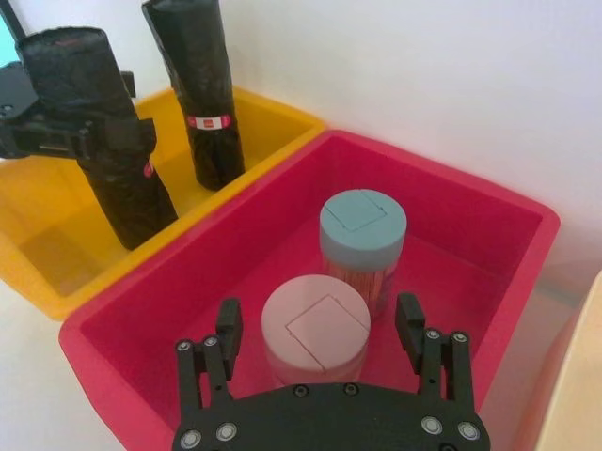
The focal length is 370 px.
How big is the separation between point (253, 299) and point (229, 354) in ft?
0.392

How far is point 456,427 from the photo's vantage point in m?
0.100

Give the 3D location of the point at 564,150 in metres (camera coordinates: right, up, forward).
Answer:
(0.147, 0.042, 0.203)

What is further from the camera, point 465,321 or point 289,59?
point 289,59

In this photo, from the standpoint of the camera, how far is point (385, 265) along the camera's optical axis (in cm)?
19.9

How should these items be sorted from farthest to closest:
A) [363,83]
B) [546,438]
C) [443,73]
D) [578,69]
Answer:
[363,83], [443,73], [578,69], [546,438]

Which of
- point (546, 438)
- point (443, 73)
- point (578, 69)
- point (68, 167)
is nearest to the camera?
point (546, 438)

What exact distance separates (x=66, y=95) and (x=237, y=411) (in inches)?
7.76

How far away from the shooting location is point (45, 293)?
0.194 metres

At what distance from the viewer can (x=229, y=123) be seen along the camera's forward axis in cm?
30.3

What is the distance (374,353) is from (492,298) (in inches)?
3.61

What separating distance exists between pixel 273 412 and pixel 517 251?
0.201 metres

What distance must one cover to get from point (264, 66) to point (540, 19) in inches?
8.20

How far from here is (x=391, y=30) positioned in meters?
0.229

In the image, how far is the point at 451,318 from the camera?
0.798 ft

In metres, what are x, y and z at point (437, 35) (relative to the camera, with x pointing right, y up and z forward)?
(0.080, 0.110, 0.212)

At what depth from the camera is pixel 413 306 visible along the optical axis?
16.2 centimetres

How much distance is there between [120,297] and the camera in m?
0.190

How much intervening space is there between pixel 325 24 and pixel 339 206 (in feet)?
0.459

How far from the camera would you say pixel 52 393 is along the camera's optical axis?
0.759 feet

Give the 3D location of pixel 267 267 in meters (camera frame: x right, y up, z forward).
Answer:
(-0.023, -0.031, 0.281)

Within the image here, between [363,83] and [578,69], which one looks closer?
[578,69]

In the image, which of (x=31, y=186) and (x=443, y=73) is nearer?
(x=443, y=73)
